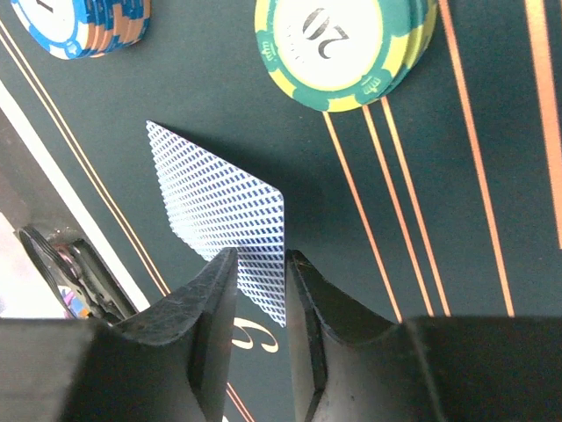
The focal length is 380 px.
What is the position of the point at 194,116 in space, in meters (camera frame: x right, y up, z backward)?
(-0.035, 0.038, -0.151)

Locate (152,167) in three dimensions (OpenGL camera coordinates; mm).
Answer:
(-63, 21, -183)

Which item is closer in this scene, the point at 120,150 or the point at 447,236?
the point at 447,236

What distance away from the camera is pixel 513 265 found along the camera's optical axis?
0.12 metres

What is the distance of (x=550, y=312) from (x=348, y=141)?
0.271ft

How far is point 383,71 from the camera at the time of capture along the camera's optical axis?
0.09m

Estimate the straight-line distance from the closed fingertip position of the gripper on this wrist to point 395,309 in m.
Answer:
0.06

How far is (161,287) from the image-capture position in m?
0.25

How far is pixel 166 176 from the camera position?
0.18 m

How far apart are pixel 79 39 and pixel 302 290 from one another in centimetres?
10.6

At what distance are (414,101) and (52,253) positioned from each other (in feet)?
1.07

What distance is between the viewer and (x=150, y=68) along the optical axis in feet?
0.49

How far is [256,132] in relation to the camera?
140 mm

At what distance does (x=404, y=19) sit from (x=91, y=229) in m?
0.24

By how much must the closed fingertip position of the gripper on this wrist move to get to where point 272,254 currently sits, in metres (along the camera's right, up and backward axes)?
(0.006, 0.002, 0.011)

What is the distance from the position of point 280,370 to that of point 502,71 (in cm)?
19.5

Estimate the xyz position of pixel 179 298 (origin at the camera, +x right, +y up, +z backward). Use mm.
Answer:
(-25, -22, -94)

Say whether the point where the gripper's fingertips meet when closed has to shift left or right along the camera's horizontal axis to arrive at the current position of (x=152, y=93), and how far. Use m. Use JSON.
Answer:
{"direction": "left", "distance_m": 0.045}

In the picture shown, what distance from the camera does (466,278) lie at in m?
0.13

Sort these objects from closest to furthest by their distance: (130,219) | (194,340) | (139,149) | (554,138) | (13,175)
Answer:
(194,340) → (554,138) → (139,149) → (130,219) → (13,175)

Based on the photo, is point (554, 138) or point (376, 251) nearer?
point (554, 138)

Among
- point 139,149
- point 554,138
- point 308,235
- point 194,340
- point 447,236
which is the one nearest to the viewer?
point 194,340

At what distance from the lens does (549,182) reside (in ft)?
0.33

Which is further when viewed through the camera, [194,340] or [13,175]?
[13,175]

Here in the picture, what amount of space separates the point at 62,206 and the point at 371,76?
24.5 centimetres

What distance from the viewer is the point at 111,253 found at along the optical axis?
0.26 meters

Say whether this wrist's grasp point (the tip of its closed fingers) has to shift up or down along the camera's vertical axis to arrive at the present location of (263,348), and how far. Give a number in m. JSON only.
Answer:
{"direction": "down", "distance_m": 0.063}
